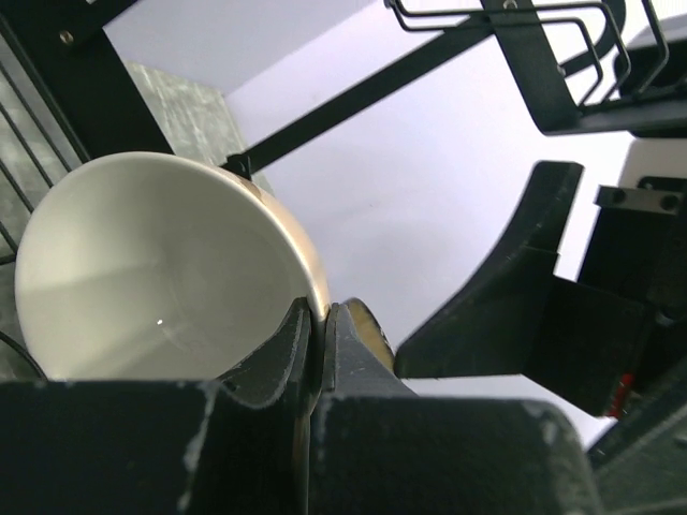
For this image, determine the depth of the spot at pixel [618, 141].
Maybe 50.8cm.

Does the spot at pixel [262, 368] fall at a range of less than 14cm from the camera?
Yes

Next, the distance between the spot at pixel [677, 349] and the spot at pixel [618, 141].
Straight line: 44.8cm.

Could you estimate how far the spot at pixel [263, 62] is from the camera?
52.4cm from the camera.

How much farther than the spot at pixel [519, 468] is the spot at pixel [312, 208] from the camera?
Roughly 54.8cm.

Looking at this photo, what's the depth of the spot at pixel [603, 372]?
That's 16.6cm.

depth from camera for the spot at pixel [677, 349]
The camera is 15.6cm from the spot at pixel [677, 349].

